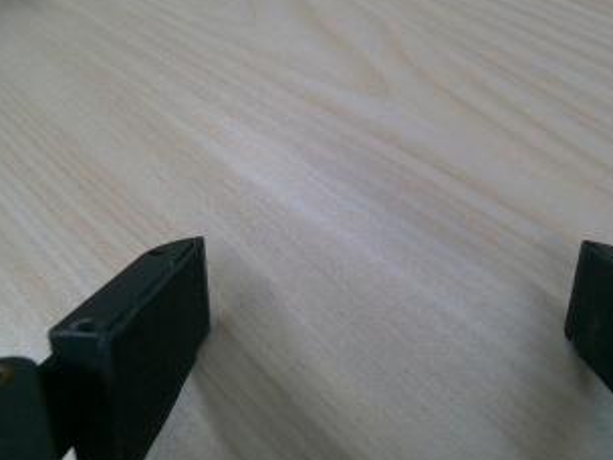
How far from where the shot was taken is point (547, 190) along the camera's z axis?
11.3 centimetres

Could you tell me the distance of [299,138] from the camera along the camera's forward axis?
127mm

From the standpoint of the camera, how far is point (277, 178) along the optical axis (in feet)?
0.397

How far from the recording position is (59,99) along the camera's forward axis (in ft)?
0.464

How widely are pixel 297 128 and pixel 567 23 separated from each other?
10.4cm

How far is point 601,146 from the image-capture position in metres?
0.118

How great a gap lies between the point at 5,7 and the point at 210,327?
0.149 metres

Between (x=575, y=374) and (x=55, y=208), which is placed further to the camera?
(x=55, y=208)

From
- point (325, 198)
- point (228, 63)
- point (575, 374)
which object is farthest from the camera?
point (228, 63)

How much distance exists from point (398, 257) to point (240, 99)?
7.0 centimetres

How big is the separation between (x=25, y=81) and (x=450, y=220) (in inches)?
5.47

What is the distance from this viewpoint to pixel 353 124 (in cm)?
12.9

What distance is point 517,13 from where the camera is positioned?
148 mm

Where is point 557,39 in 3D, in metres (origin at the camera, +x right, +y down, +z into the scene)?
(0.085, -0.065, 0.141)

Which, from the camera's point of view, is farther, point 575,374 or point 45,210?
point 45,210

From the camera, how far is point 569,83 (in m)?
0.131

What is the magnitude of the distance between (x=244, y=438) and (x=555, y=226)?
8.9cm

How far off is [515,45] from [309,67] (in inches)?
2.73

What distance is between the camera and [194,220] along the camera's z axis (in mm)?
117

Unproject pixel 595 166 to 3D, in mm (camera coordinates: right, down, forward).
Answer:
(81, -18, 115)

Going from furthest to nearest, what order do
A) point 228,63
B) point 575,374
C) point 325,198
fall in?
point 228,63 > point 325,198 > point 575,374

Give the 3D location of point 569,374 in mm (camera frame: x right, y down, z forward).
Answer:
(57, 31, 90)

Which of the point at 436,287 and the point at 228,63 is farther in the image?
the point at 228,63
